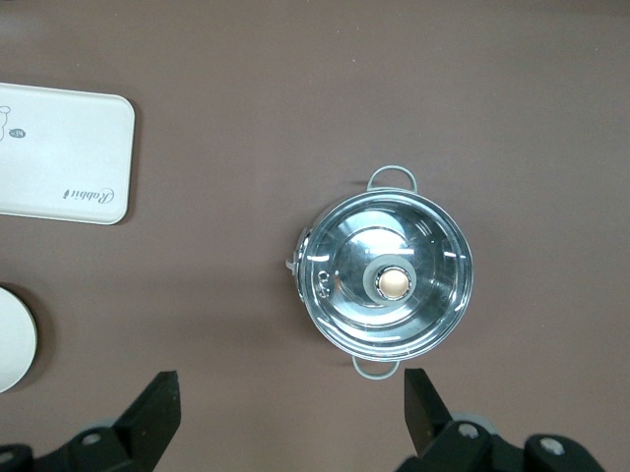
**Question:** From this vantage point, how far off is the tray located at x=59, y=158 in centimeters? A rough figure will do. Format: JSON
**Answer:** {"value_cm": 65}

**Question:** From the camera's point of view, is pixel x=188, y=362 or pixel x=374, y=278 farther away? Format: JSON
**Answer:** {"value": "pixel x=188, y=362"}

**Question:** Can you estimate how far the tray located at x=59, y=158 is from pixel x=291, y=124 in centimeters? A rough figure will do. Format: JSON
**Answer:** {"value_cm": 41}

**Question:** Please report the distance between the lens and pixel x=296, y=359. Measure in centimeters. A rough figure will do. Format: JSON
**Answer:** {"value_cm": 67}

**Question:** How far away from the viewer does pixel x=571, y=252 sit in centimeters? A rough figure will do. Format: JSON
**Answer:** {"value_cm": 66}

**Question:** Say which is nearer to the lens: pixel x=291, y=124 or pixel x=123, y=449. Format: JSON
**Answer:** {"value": "pixel x=123, y=449"}

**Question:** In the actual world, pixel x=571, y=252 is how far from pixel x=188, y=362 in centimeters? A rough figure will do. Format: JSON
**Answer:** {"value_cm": 70}

